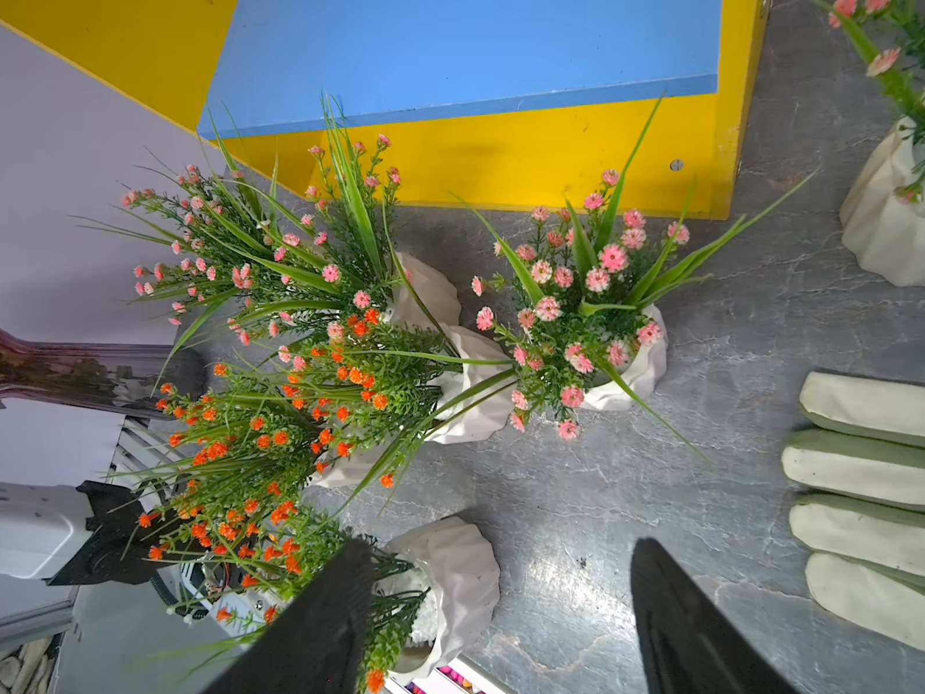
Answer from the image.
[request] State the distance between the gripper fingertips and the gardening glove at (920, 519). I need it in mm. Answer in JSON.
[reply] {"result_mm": 267}
